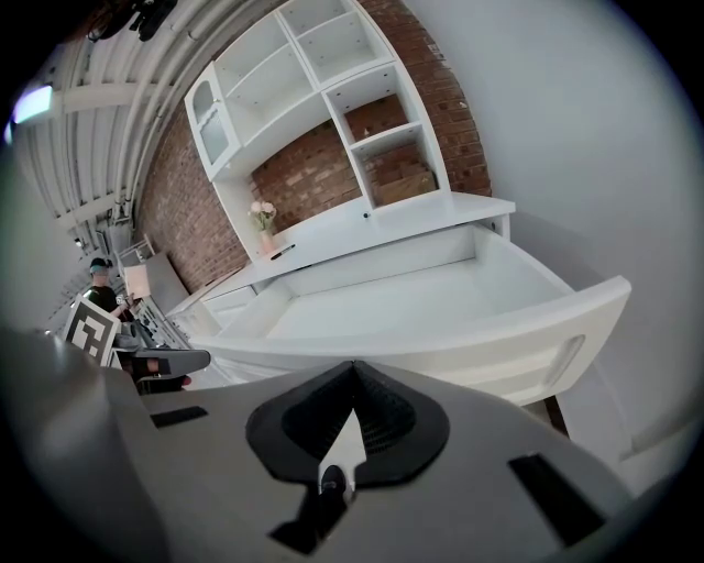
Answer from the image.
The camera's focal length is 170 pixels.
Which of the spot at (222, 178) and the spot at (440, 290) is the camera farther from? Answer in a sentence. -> Between the spot at (222, 178) and the spot at (440, 290), the greater distance from the camera belongs to the spot at (222, 178).
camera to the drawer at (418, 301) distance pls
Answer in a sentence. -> The picture puts the drawer at (418, 301) at a depth of 29.2 centimeters.
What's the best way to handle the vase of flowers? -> Grip the vase gently, keeping it upright.
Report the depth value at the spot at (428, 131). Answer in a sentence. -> The spot at (428, 131) is at a depth of 40.1 centimeters.
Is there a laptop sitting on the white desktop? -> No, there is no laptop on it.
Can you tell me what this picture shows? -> A fisheye view over a gripper shows a white desk with a hutch against a brick wall, its wide drawer pulled open, and a person in dark clothes in the background.
